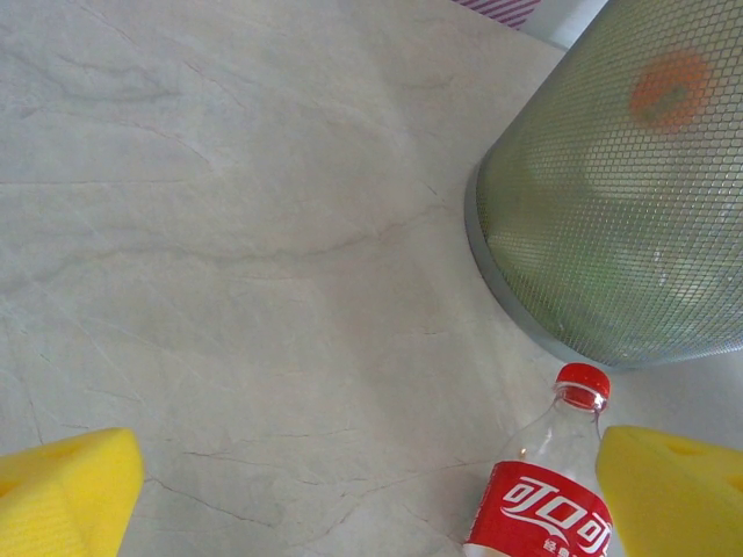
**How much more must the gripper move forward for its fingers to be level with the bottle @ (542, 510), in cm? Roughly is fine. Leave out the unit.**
7

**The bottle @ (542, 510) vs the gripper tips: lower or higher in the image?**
lower

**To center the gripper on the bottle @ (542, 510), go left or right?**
right

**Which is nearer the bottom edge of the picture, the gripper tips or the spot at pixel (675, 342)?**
the gripper tips

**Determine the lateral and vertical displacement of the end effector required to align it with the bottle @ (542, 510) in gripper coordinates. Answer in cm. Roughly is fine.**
right 8 and down 11

